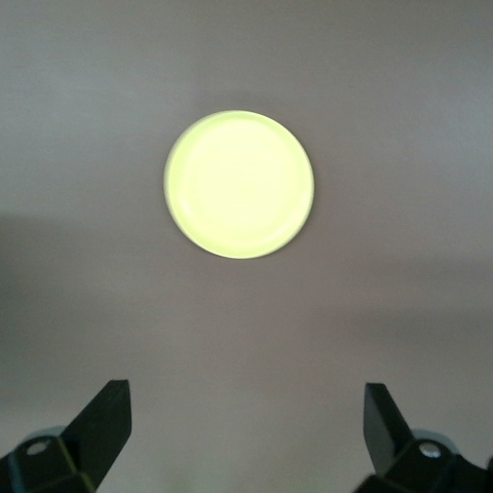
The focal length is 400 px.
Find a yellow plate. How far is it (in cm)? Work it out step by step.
Pixel: (239, 185)
Endpoints: (163, 184), (313, 184)
Span in pixels = 313 − 163 = 150 px
Actual span ≈ 19.1 cm
Distance from the camera = focal length × actual span / span in pixels = 400 × 19.1 / 150 = 50.9 cm
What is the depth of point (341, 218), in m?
0.529
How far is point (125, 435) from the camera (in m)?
0.148
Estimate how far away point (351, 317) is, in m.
0.556
